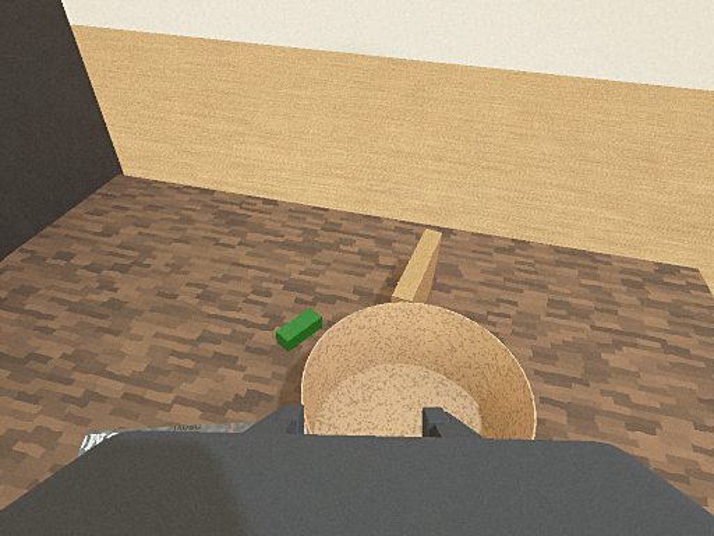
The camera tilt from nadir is 49°.
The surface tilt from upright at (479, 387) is 4°.
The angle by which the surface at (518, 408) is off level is 87°.
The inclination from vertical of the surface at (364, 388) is 90°.
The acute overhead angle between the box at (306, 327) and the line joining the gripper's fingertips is 48°.
